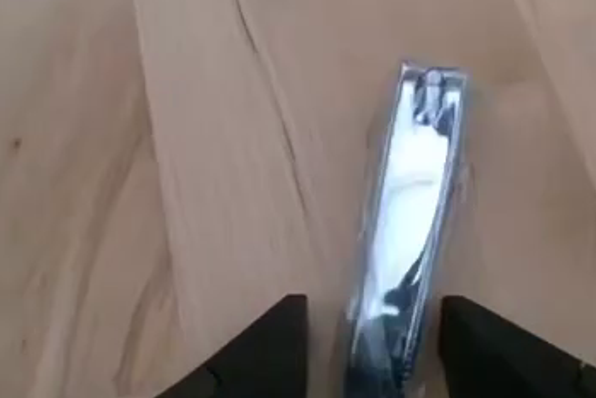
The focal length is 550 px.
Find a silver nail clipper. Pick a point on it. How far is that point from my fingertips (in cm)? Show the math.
Where the fingertips would meet: pixel (378, 325), depth ≈ 11.0 cm
Silver nail clipper: pixel (419, 163), depth ≈ 10.0 cm
Ahead = object depth − fingertip depth = 10.0 − 11.0 = -1.0 cm
Right of the fingertips ≈ 0.6 cm
Down from the fingertips ≈ -3.1 cm
Straight-line distance = √(ahead² + right² + down²) = √((-1.0)² + 0.6² + (-3.1)²) = 3.3 cm
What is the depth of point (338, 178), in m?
0.108
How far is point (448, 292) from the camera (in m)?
0.101
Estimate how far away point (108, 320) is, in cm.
10.4
